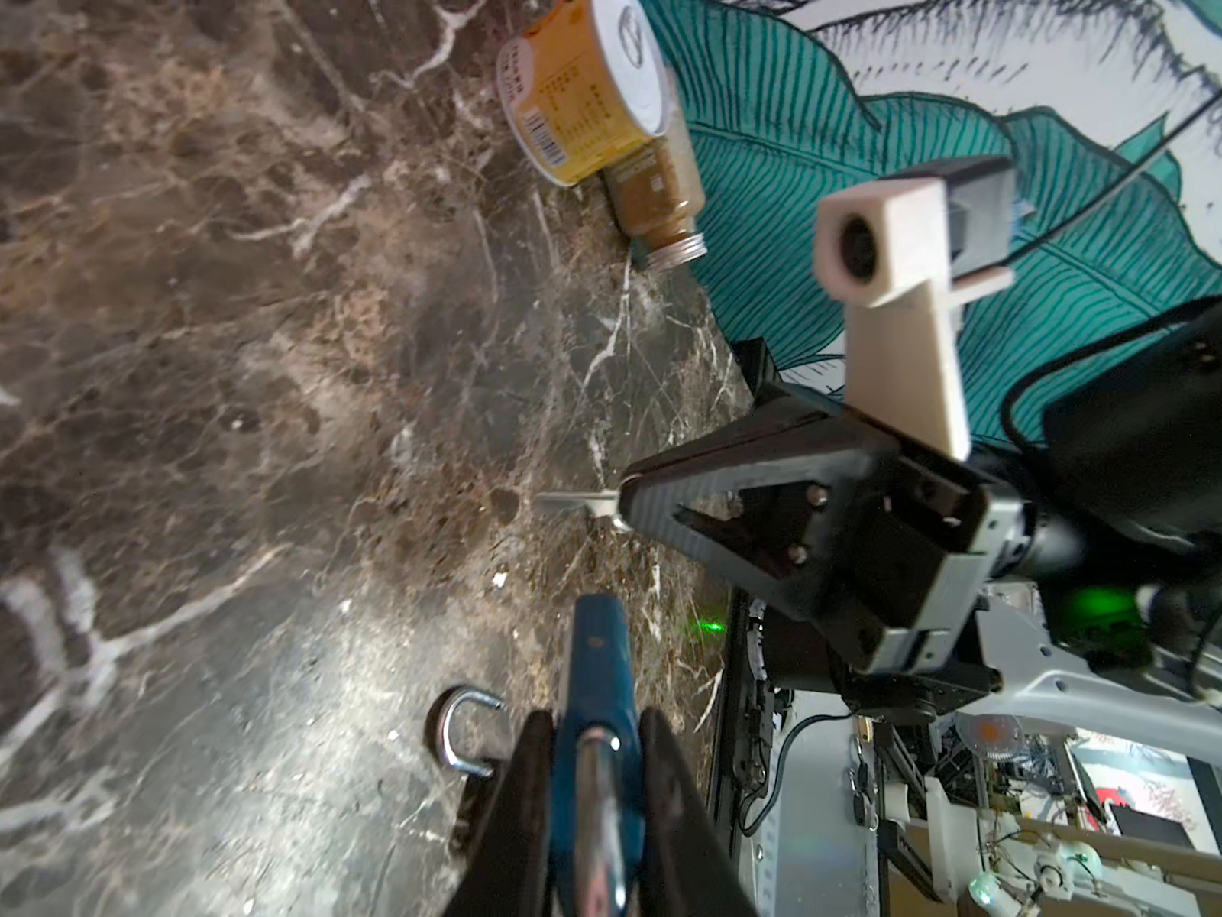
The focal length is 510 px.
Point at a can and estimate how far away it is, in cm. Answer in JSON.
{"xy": [581, 74], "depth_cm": 24.7}
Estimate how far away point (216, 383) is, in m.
0.147
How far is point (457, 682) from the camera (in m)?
0.197
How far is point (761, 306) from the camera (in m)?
0.556
